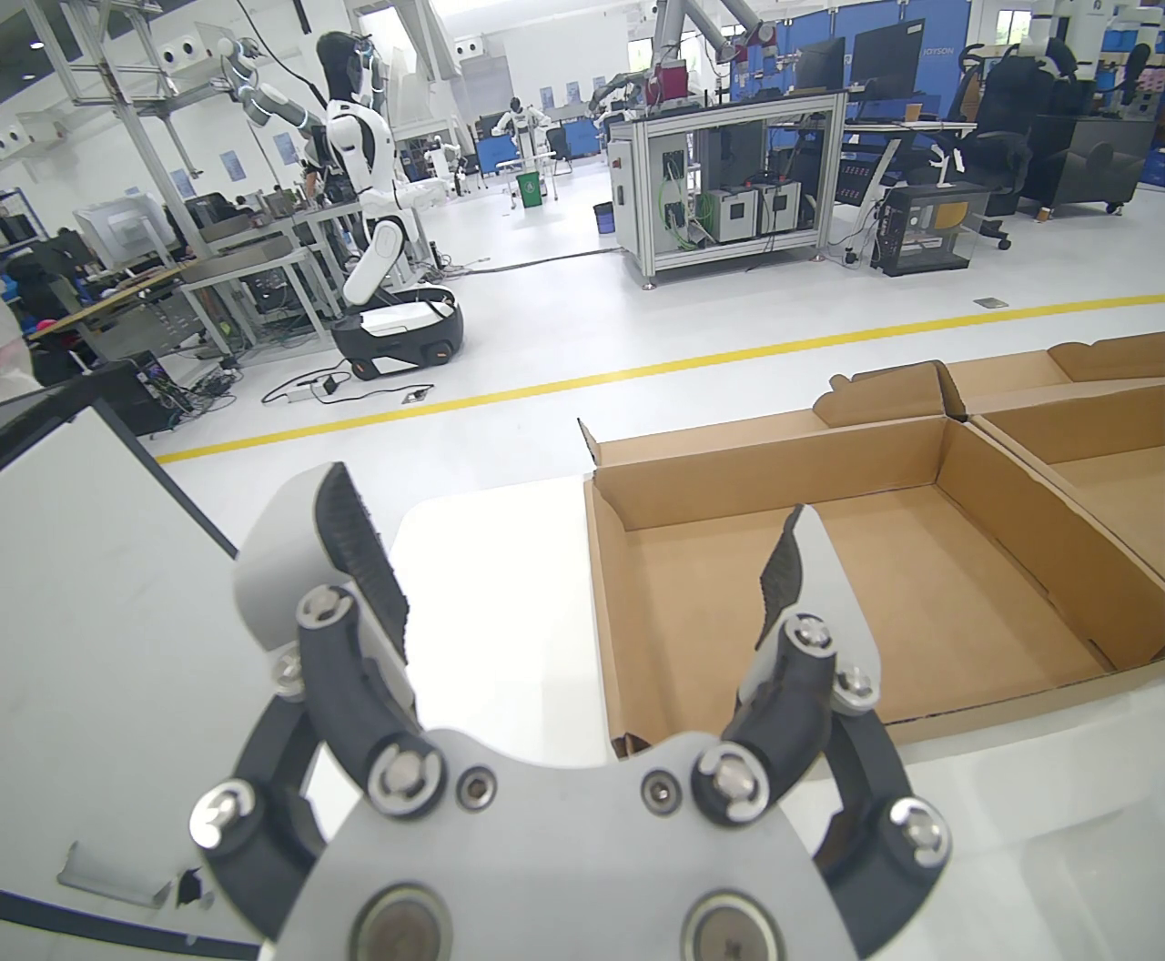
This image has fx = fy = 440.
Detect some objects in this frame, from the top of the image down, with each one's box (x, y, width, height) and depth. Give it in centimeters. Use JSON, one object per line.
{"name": "black computer monitor", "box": [850, 19, 75, 81], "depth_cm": 206.3}
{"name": "white humanoid robot", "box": [317, 32, 145, 347], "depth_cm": 230.4}
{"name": "black computer monitor", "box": [795, 37, 50, 54], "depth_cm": 252.3}
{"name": "white humanoid robot", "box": [492, 96, 59, 75], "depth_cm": 546.8}
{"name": "black office chair", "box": [547, 126, 25, 50], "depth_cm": 554.2}
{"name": "white humanoid robot", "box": [425, 135, 40, 62], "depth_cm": 566.8}
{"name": "blue partition panel", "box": [477, 136, 41, 38], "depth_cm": 582.1}
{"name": "green trash bin", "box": [516, 171, 26, 37], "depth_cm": 549.9}
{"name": "black computer monitor", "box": [185, 192, 54, 36], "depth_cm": 320.6}
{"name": "blue trash bin", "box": [593, 202, 22, 33], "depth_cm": 398.6}
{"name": "open cardboard box", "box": [583, 364, 582, 390], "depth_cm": 29.4}
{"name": "white power strip", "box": [286, 374, 53, 29], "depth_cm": 256.4}

